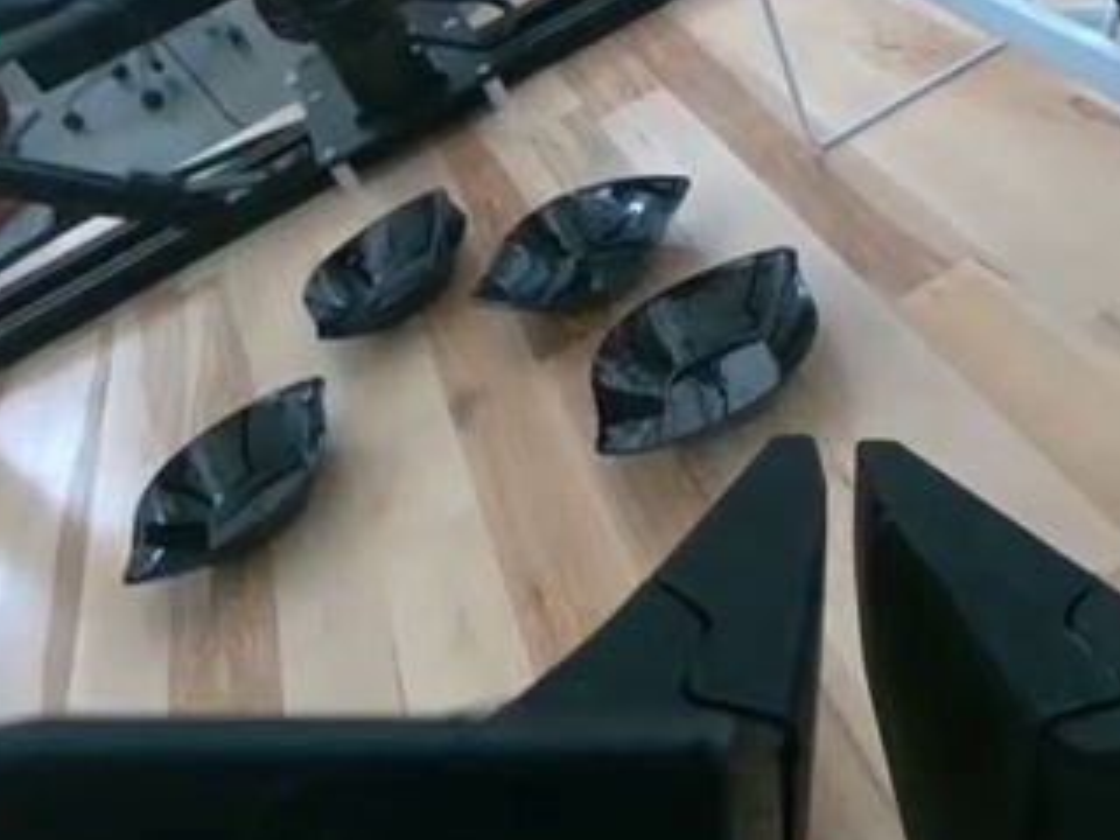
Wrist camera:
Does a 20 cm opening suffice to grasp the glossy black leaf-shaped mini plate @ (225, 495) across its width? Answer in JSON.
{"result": true}
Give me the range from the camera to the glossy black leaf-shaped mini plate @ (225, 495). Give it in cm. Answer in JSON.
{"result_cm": 46.6}
